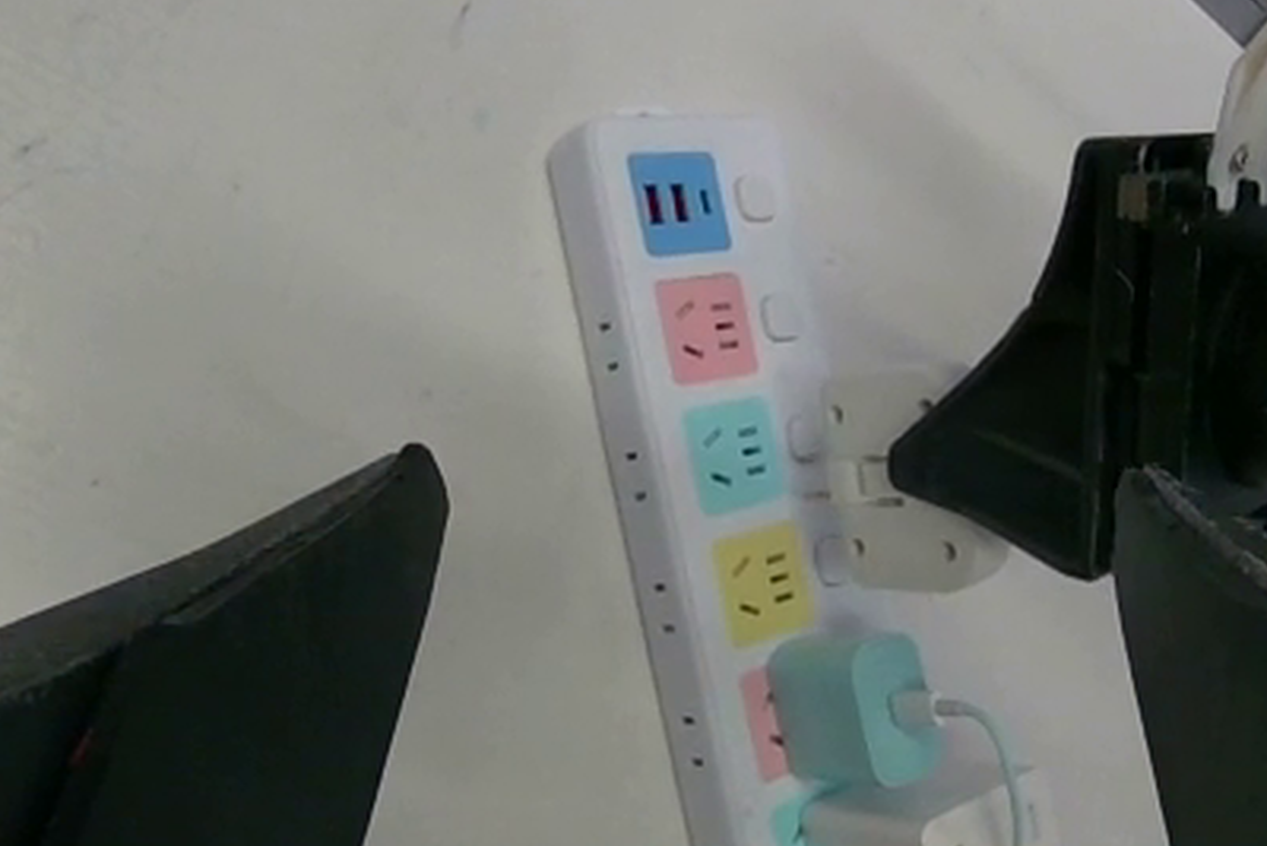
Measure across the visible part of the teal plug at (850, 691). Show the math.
Real size ≈ 4.3 cm
Endpoints: (837, 635), (872, 783)
Size in the image = √((872 − 837)² + (783 − 635)²) = 152 px
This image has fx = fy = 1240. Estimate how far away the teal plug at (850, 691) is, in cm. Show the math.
Depth = focal length × real size ÷ size in the image = 1240 × 4.3 ÷ 152 = 35.1 cm
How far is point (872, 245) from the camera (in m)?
0.499
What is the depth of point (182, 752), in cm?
9.1
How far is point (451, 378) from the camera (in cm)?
37.5
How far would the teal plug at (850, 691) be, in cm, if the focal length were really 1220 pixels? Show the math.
Depth = focal length × real size ÷ size in the image = 1220 × 4.3 ÷ 152 = 34.5 cm
